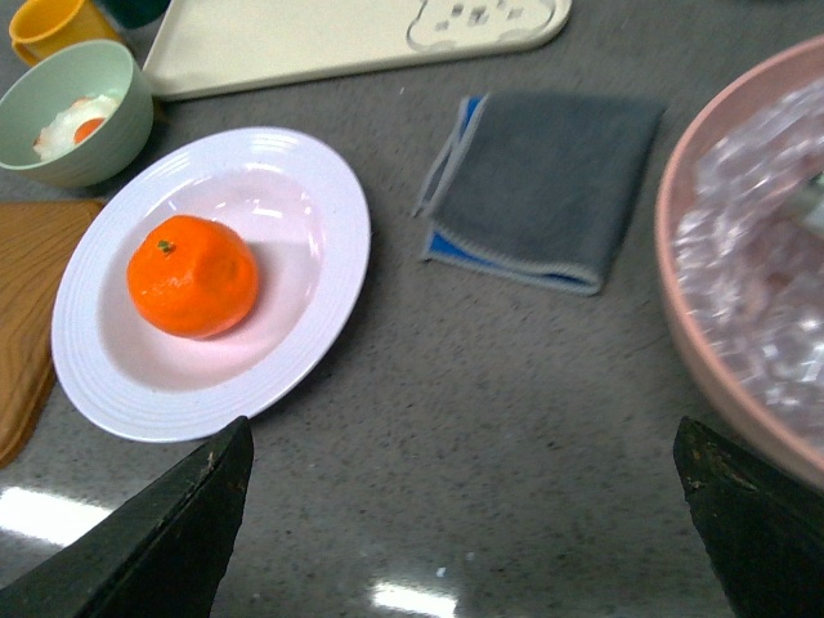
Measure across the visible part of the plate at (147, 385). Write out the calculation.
True size ≈ 22.0 cm
Edge pixels: (82, 413), (339, 156)
Apparent size = √((339 - 82)² + (413 - 156)²) = 363 px
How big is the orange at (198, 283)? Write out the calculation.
True size ≈ 7.4 cm
Edge pixels: (149, 234), (237, 322)
Apparent size = √((237 - 149)² + (322 - 234)²) = 124 px
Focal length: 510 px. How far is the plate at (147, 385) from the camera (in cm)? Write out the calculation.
Distance = focal length × true size / apparent size = 510 × 22.0 / 363 = 30.9 cm
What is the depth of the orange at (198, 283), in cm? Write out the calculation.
Distance = focal length × true size / apparent size = 510 × 7.4 / 124 = 30.4 cm
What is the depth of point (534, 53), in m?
0.384
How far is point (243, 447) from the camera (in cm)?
9.6
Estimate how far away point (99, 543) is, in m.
0.066
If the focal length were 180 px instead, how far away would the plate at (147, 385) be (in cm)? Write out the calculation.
Distance = focal length × true size / apparent size = 180 × 22.0 / 363 = 10.9 cm
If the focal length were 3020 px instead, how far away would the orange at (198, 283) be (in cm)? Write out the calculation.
Distance = focal length × true size / apparent size = 3020 × 7.4 / 124 = 180.2 cm
